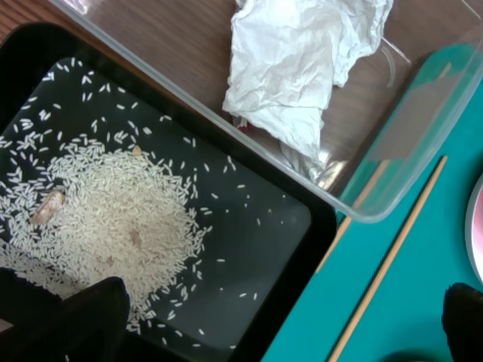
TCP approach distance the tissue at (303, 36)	0.202 metres
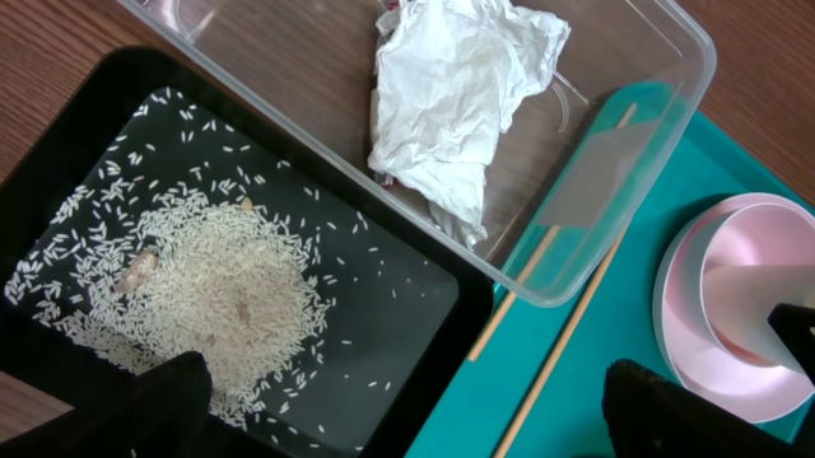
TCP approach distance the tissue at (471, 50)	0.210 metres
